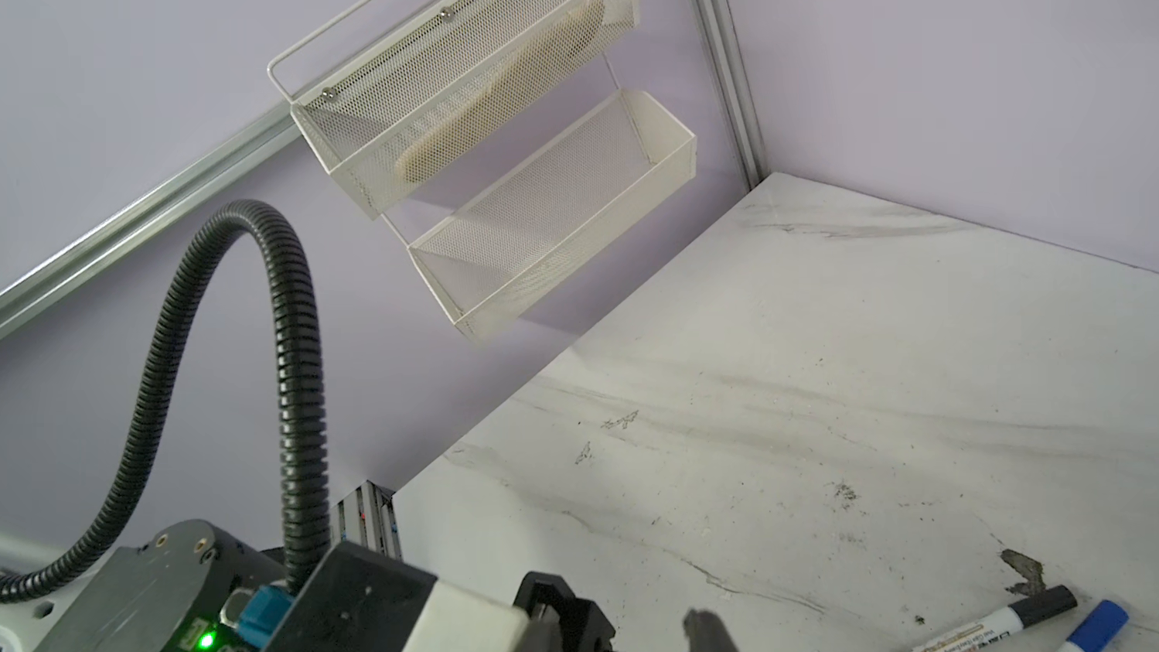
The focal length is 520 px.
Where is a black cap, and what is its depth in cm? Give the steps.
Location: (1051, 602)
Endpoints: (1017, 616), (1072, 593)
Size in the image = √((1072 - 1017)² + (616 - 593)²) = 60 px
Physical size ≈ 3.5 cm
Depth = focal length × physical size / size in the image = 520 × 3.5 / 60 = 30.3 cm
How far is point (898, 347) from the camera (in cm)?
49.7
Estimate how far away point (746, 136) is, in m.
0.78
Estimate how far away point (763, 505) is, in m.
0.46
